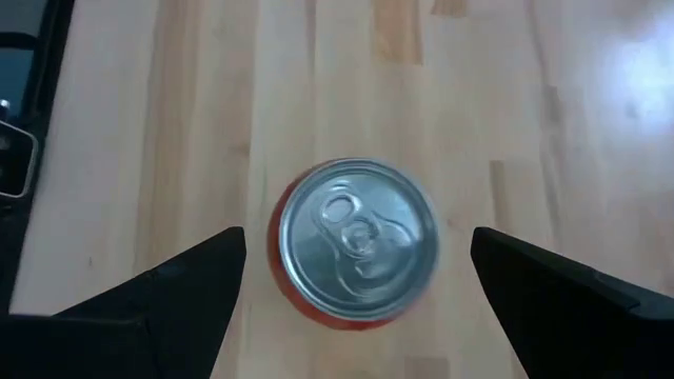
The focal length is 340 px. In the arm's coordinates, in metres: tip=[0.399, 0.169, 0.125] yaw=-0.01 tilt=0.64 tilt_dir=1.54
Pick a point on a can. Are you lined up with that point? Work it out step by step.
Can: pixel (354, 238)
Spot straight below the gripper: (367, 245)
Error right in the picture ≈ -0.004 m
Error up in the picture ≈ 0.002 m
Picture right, in the arm's axes = (cos(yaw), sin(yaw)) = (cos(-0.01), sin(-0.01)) = (1.000, -0.010)
Picture up, in the arm's axes = (-sin(yaw), cos(yaw)) = (0.010, 1.000)
Move = error right × picture right + error up × picture up = -0.004 × (1.000, -0.010) + 0.002 × (0.010, 1.000) = (-0.004, 0.002) m
Goal = tip + move = (0.399, 0.169) + (-0.004, 0.002) = (0.395, 0.171) m
Length of the move = √((-0.004)² + 0.002²) = 0.004 m
Lined up (within 0.02 m)? 0.004 < 0.02, so yes
